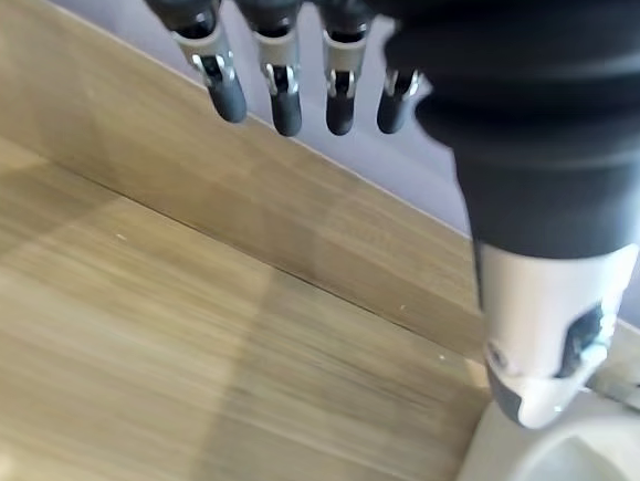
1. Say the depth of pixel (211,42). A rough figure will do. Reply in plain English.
From the lens, pixel (211,42) is about 12cm away.
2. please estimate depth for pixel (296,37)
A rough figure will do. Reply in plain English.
The camera's distance to pixel (296,37) comes out to 14cm.
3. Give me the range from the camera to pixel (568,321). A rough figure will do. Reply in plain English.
In this image, the depth of pixel (568,321) is roughly 7cm.
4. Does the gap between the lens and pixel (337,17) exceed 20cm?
No
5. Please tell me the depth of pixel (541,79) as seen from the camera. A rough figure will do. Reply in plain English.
Pixel (541,79) lies at roughly 5cm from the camera.
